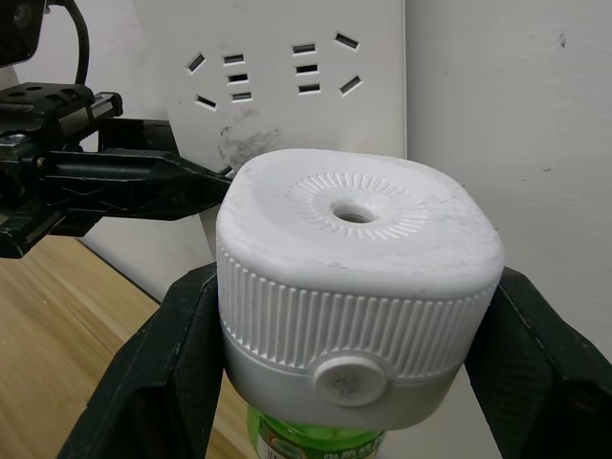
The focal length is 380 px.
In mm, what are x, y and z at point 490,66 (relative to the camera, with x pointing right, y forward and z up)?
(68, 137, 60)

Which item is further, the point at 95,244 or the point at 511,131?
the point at 95,244

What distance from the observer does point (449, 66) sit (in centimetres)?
14.3

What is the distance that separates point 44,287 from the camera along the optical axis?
468mm

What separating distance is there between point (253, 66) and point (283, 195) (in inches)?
2.38

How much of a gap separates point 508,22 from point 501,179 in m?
0.058

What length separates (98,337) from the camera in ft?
1.323

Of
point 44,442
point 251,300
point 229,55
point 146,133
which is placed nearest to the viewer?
point 251,300

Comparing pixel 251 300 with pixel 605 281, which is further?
pixel 605 281

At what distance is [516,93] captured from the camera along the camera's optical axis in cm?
13.6

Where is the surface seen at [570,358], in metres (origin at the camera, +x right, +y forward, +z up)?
(0.044, 0.061, -0.021)

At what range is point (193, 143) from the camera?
14.4 centimetres

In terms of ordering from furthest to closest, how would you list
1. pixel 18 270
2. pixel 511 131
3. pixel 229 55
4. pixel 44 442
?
pixel 18 270, pixel 44 442, pixel 511 131, pixel 229 55

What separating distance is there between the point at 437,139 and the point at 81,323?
1.413ft

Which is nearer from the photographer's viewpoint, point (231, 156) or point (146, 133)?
point (231, 156)

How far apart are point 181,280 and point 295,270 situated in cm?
3.2

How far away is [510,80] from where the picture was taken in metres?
0.136

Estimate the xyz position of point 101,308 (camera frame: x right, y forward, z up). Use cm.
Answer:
(-24.2, 43.9, -9.5)

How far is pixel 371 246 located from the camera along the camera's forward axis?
67 mm

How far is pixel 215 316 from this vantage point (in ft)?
0.262

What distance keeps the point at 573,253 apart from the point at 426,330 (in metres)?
0.119

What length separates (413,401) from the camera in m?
0.074
